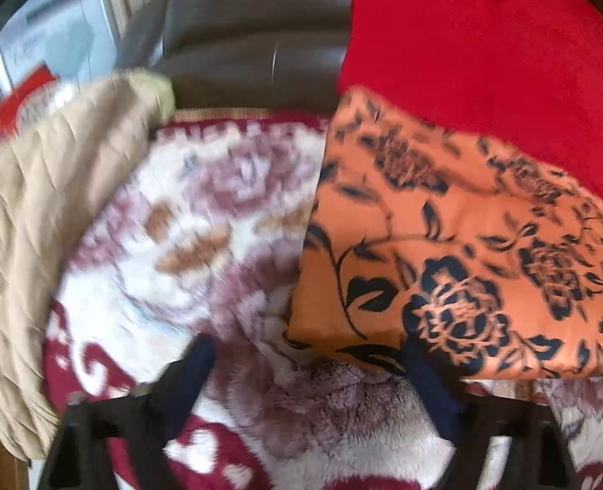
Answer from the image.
(1) What's the z-distance of the spot at (239, 450) from the camera?
Solution: 11.3 cm.
(2) From this vantage point, how far off is the spot at (282, 93)?
Solution: 37.7 cm.
(3) What's nearer the camera in this picture, the spot at (479, 383) or the spot at (239, 218)?
Solution: The spot at (479, 383).
(4) How far back from the lens is the spot at (193, 303)?
Solution: 17.2 cm.
(5) Which of the spot at (240, 175) and the spot at (241, 475) is the camera farther from?
Solution: The spot at (240, 175).
(6) Tell me the distance between the spot at (282, 93) and the spot at (193, 303).
Solution: 36.2 cm.
